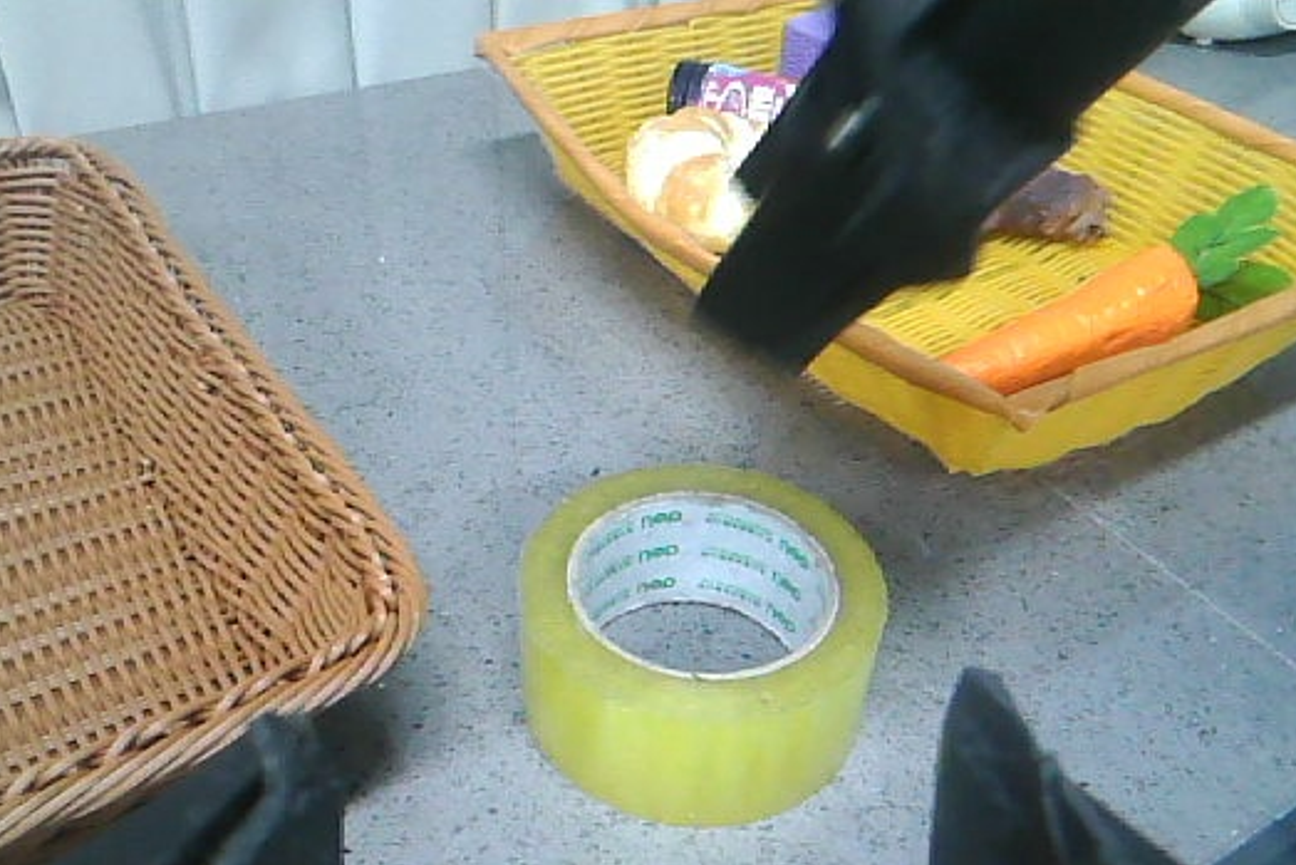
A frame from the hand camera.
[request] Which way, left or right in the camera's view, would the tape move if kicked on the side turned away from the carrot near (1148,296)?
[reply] right
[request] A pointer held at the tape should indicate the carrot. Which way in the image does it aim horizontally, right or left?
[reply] right
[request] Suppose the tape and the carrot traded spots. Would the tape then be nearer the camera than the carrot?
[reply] no
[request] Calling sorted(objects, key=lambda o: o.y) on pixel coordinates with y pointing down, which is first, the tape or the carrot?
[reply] the carrot
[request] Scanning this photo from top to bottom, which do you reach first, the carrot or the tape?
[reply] the carrot
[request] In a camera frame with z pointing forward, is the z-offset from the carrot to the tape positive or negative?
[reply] negative
